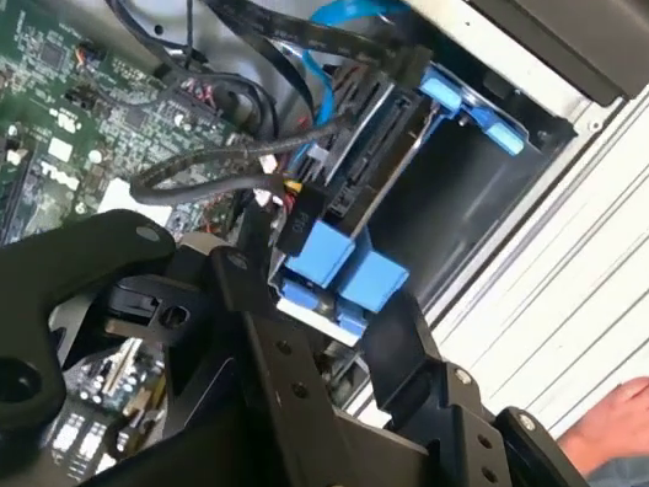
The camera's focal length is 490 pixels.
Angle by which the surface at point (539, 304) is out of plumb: 90°
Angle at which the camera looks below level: 67°
